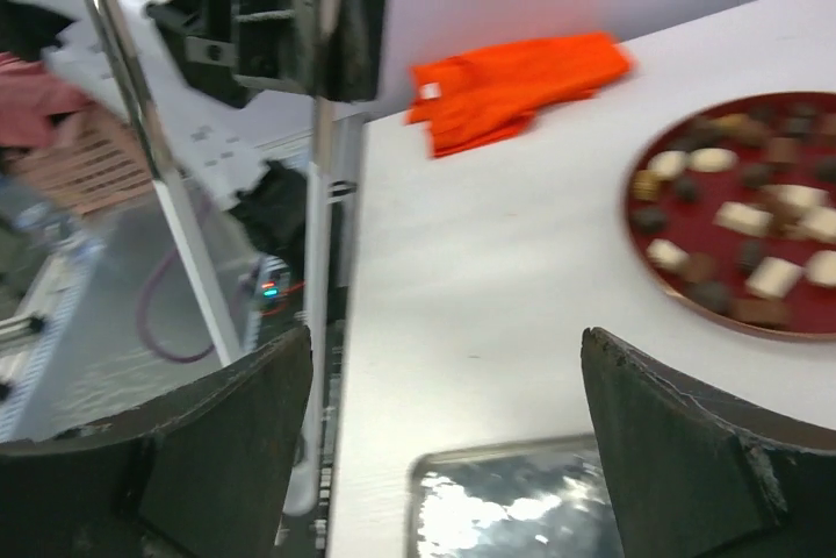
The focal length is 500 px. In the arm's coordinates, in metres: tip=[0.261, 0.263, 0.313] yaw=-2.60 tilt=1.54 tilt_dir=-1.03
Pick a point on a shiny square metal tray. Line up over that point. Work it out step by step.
Shiny square metal tray: pixel (506, 500)
Going straight down, the gripper lands at: (560, 535)
Error right in the picture ≈ -0.040 m
Error up in the picture ≈ 0.029 m
Picture right, in the arm's axes = (cos(yaw), sin(yaw)) = (cos(-2.60), sin(-2.60)) = (-0.857, -0.516)
Picture up, in the arm's axes = (-sin(yaw), cos(yaw)) = (0.516, -0.857)
Move = error right × picture right + error up × picture up = -0.040 × (-0.857, -0.516) + 0.029 × (0.516, -0.857) = (0.049, -0.004) m
New position = tip + move = (0.261, 0.263) + (0.049, -0.004) = (0.310, 0.259) m
Length of the move = √(0.049² + (-0.004)²) = 0.049 m
Lined up to begin with (within 0.02 m)? 0.049 ≥ 0.02, so no
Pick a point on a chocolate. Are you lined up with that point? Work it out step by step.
Chocolate: pixel (773, 221)
Going straight down, the gripper lands at: (560, 535)
Error right in the picture ≈ 0.235 m
Error up in the picture ≈ 0.249 m
Picture right, in the arm's axes = (cos(yaw), sin(yaw)) = (cos(-2.60), sin(-2.60)) = (-0.857, -0.516)
Picture up, in the arm's axes = (-sin(yaw), cos(yaw)) = (0.516, -0.857)
Move = error right × picture right + error up × picture up = 0.235 × (-0.857, -0.516) + 0.249 × (0.516, -0.857) = (-0.073, -0.335) m
New position = tip + move = (0.261, 0.263) + (-0.073, -0.335) = (0.188, -0.072) m
Length of the move = √((-0.073)² + (-0.335)²) = 0.343 m
Lined up (within 0.02 m)? 0.343 ≥ 0.02, so no
